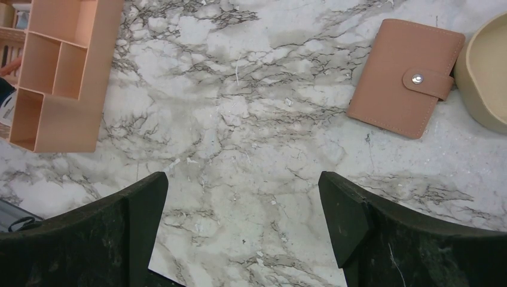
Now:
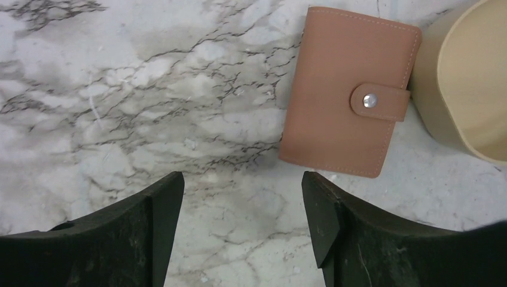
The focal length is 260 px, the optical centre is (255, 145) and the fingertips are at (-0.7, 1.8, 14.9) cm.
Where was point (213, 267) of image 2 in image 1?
[281, 194]
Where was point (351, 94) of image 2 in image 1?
[404, 74]
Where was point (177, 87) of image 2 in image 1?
[288, 65]
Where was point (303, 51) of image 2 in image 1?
[374, 46]
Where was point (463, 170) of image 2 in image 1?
[504, 153]
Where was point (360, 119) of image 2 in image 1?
[409, 92]
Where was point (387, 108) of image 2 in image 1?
[431, 86]
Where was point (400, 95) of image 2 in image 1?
[443, 78]
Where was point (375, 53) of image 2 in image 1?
[425, 49]
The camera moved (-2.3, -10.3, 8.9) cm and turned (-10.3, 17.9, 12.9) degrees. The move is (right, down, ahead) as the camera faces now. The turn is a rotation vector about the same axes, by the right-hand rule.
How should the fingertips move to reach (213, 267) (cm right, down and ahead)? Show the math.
Same point in image 1: (281, 194)
Lens distortion: small
Without the rotation = (281, 194) rotated by (10.3, -17.9, -12.9) degrees = (205, 149)
Disparity in y = 149 - 267 = -118 px
Pixels from centre = 149 - 145 = 4 px
Depth = (focal length * move down - pixels from centre * move ahead) / disparity = (260 * (-10.3) - 4 * 8.9) / (-118) = (-2678 - 35.6) / (-118) = -2713.6 / (-118) = 23.0 cm
Right of the camera: about -3.8 cm
Down from the camera: about 11.0 cm
From the fingertips = (right, down, depth) - fingertips = (-3.8, 11.0, 23.0) - (-0.7, 1.8, 14.9) = (-3.1, 9.2, 8.1) cm
Would the fingertips close on that exact spot? no
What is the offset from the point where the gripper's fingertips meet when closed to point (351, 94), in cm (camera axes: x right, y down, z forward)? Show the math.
Same point in image 1: (404, 74)
Lens distortion: small
Without the rotation = (404, 74) rotated by (10.3, -17.9, -12.9) degrees = (294, 9)
Disparity in y = 9 - 94 = -85 px
Pixels from centre = 9 - 145 = -136 px
Depth = (focal length * move down - pixels from centre * move ahead) / disparity = (260 * (-10.3) - (-136) * 8.9) / (-85) = (-2678 - (-1210.4)) / (-85) = -1467.6 / (-85) = 17.3 cm
Right of the camera = (x - centre x) * depth / focal length = (351 - 255) * 17.3 / 260 = 6.4 cm
Down from the camera = (y - centre y) * depth / focal length = (94 - 145) * 17.3 / 260 = -3.4 cm
From the fingertips = (right, down, depth) - fingertips = (6.4, -3.4, 17.3) - (-0.7, 1.8, 14.9) = (7.1, -5.2, 2.4) cm
Would the fingertips close on that exact spot? no
